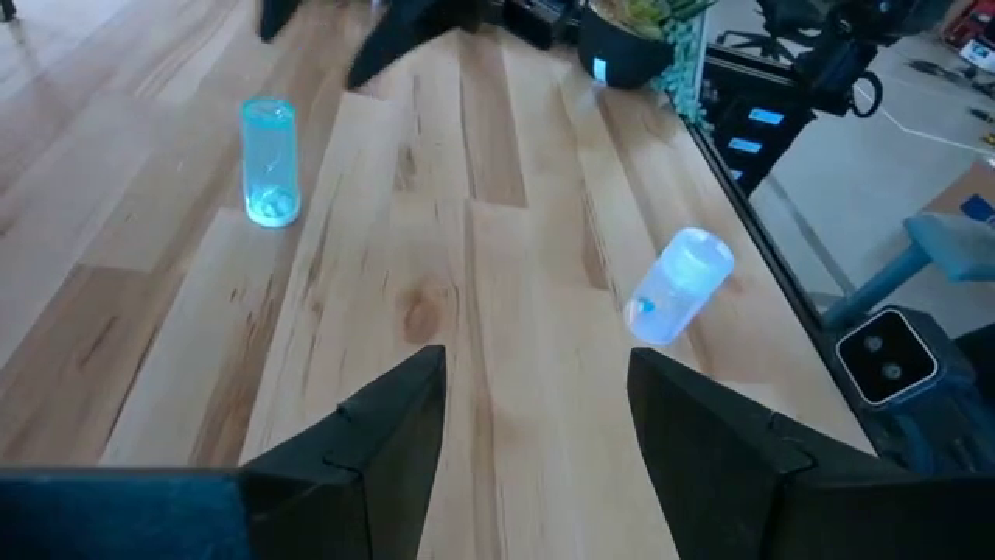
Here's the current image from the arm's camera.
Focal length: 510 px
The blue-teal bottle seen at [271, 189], length end to end?
6.4 centimeters.

Before I do anything, I need to know how wide the blue-teal bottle seen at [271, 189] is.
2.5 centimeters.

depth from camera for the blue-teal bottle seen at [271, 189]
24.8 centimeters.

